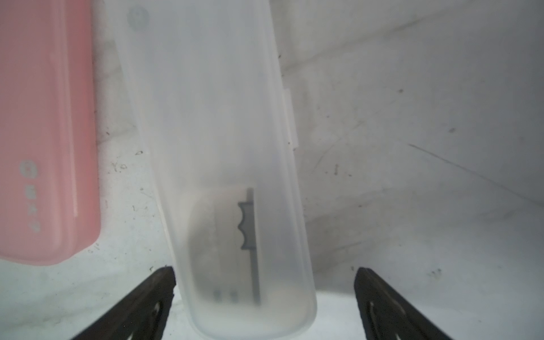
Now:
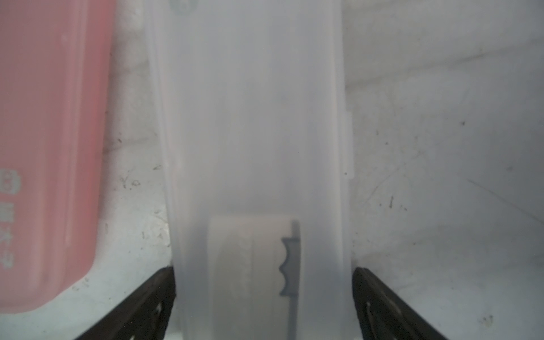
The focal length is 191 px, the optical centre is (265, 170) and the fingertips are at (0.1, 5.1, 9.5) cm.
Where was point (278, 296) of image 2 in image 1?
[239, 249]
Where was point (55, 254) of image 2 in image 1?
[71, 223]
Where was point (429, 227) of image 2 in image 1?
[374, 190]
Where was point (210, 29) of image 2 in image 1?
[164, 34]
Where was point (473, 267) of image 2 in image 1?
[419, 226]
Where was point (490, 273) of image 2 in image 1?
[435, 231]
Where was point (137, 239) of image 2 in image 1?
[130, 211]
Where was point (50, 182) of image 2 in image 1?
[60, 169]
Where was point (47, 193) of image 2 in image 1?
[59, 178]
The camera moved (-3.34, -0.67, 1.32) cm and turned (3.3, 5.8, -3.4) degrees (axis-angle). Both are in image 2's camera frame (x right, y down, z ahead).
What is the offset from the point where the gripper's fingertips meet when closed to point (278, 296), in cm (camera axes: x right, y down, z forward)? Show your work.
In image 1: (239, 249)
Lens distortion: small
With the camera's turn undone = (239, 249) rotated by (-3.3, -5.8, 3.4) degrees = (213, 262)
Disparity in x = 213 - 278 = -65 px
Pixels from centre = 213 - 265 = -52 px
Depth = (focal length * move right - pixels from centre * move ahead) / disparity = (191 * (-3.34) - (-52) * 1.32) / (-65) = (-637.94 - (-68.64)) / (-65) = -569.3 / (-65) = 8.8 cm
Right of the camera ≈ 0.6 cm
Down from the camera ≈ 5.4 cm
From the fingertips = (right, down, depth) - fingertips = (0.6, 5.4, 8.8) - (0.1, 5.1, 9.5) = (0.5, 0.3, -0.7) cm
Would the fingertips close on that exact spot? yes
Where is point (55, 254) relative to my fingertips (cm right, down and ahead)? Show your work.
In image 1: (71, 223)
Lens distortion: small
With the camera's turn undone = (71, 223) rotated by (-3.3, -5.8, 3.4) degrees = (19, 228)
Disparity in x = 19 - 55 = -36 px
Pixels from centre = 19 - 265 = -246 px
Depth = (focal length * move right - pixels from centre * move ahead) / disparity = (191 * (-3.34) - (-246) * 1.32) / (-36) = (-637.94 - (-324.72)) / (-36) = -313.22 / (-36) = 8.7 cm
Right of the camera ≈ -9.6 cm
Down from the camera ≈ 3.6 cm
From the fingertips = (right, down, depth) - fingertips = (-9.6, 3.6, 8.7) - (0.1, 5.1, 9.5) = (-9.7, -1.5, -0.8) cm
Would the fingertips close on that exact spot? no
